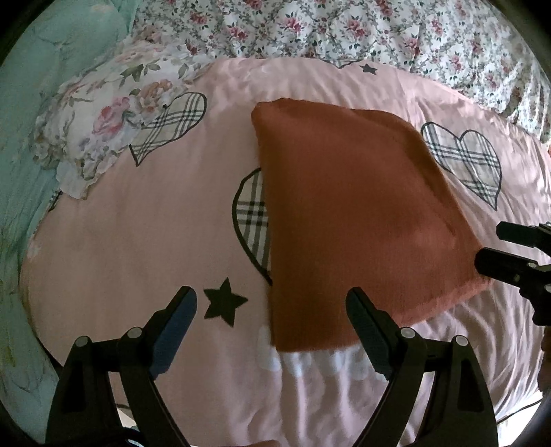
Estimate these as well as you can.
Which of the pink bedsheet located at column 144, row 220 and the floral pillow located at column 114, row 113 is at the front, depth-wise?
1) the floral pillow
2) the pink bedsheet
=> 2
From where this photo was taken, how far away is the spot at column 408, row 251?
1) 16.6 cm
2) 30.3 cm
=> 1
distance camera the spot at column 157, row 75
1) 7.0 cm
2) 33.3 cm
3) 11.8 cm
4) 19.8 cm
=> 2
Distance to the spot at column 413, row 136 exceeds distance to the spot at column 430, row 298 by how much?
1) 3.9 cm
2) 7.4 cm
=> 2
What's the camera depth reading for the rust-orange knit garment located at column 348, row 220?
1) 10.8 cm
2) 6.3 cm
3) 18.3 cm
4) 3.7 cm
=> 3
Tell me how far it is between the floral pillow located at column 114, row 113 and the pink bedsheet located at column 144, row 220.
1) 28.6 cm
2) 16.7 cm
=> 1
